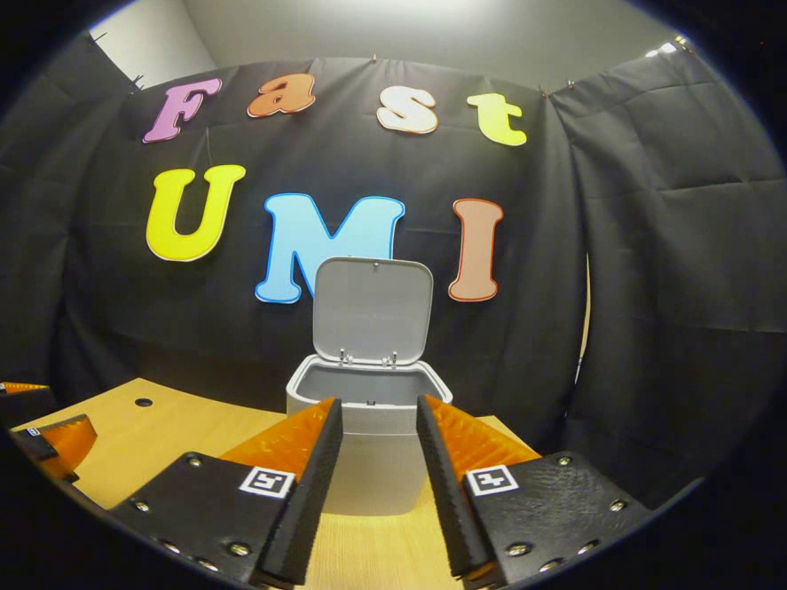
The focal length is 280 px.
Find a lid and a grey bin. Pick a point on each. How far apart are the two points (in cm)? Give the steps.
Lid: at (370, 291), depth ≈ 43.4 cm
Grey bin: at (365, 369), depth ≈ 44.4 cm
Gap across the image ≈ 14.8 cm
Depth gap = 44.4 − 43.4 = 1.0 cm
Distance = √(gap across the image² + depth gap²) = √(14.8² + 1.0²) = 14.8 cm
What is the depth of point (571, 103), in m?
0.62
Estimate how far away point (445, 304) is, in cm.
69.7
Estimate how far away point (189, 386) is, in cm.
64.2
